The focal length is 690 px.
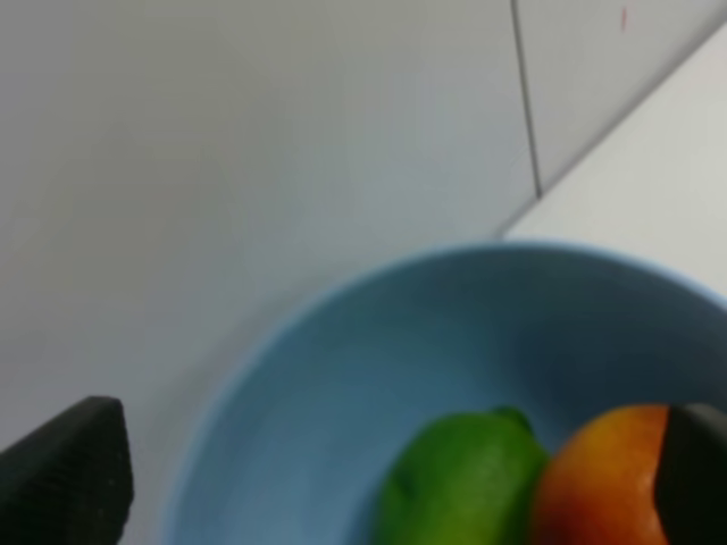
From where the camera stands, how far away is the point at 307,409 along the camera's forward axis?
299 mm

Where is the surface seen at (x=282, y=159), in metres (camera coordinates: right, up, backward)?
(-0.032, 0.043, -0.276)

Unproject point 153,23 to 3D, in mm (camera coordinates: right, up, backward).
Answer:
(-65, 76, -217)

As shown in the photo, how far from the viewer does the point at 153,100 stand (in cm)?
23.0

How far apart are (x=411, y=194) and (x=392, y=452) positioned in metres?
0.123

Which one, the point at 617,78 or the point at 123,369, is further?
the point at 617,78

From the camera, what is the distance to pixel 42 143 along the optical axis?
0.217 meters

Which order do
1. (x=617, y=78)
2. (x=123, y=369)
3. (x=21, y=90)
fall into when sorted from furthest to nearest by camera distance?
(x=617, y=78)
(x=123, y=369)
(x=21, y=90)

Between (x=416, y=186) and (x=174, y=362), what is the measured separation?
0.140m

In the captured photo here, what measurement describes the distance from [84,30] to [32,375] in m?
0.129

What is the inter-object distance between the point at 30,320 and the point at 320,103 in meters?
0.134

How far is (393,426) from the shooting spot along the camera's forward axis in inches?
12.79

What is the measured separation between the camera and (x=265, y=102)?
258 mm

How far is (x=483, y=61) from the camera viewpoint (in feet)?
1.052

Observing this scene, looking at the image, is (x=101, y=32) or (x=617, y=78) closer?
(x=101, y=32)

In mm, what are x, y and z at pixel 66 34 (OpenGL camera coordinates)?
(-86, 68, -203)

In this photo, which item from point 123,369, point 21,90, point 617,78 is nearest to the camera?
point 21,90

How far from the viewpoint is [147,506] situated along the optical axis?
32.9 cm

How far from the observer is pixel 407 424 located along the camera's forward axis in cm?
32.7

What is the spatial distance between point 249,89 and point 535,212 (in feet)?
0.706

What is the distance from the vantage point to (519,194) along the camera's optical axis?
1.302 feet

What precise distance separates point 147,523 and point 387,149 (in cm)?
21.0

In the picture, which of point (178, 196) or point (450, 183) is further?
point (450, 183)
